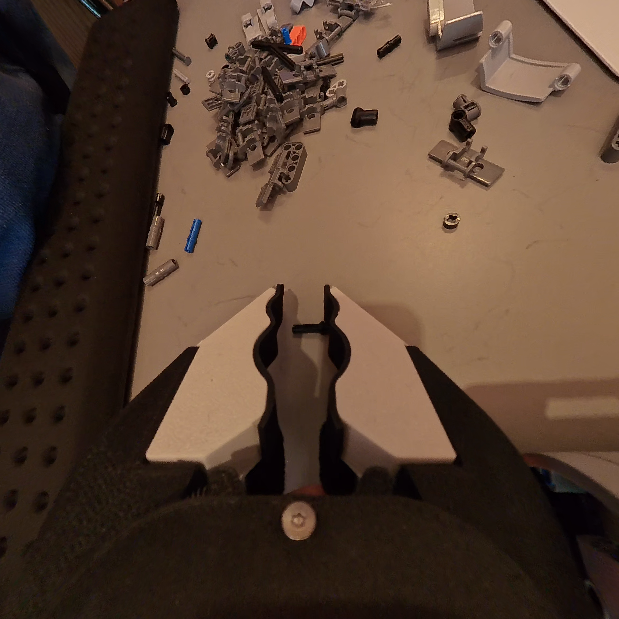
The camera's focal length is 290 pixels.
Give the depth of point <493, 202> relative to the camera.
From the lens, point <493, 202> is about 154 mm away.
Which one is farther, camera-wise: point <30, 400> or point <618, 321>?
Of point <30, 400> and point <618, 321>, the one farther from the camera is point <30, 400>.
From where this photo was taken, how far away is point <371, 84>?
From the look of it, point <371, 84> is 200 mm from the camera.
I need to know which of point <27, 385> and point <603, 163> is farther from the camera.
From the camera's viewpoint, the farther of point <27, 385> and point <603, 163> is point <27, 385>.
